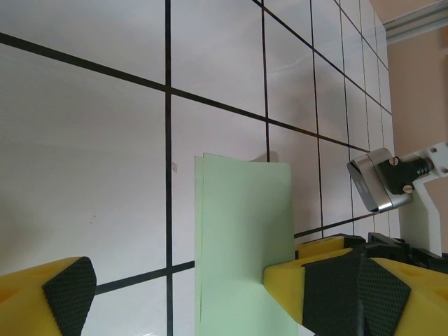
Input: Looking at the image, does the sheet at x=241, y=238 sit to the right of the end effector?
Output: yes
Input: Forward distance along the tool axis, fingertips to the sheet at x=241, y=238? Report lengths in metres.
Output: 0.083 metres
